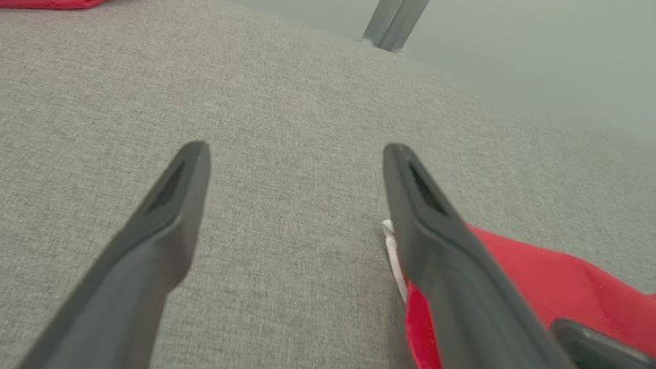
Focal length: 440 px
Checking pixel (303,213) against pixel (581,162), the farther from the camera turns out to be pixel (581,162).
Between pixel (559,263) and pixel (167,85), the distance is 244 millimetres.
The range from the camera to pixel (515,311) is 68 millimetres.
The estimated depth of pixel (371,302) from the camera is 225 millimetres.
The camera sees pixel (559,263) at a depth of 237 millimetres.
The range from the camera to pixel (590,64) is 790 millimetres.
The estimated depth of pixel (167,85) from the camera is 268 millimetres.
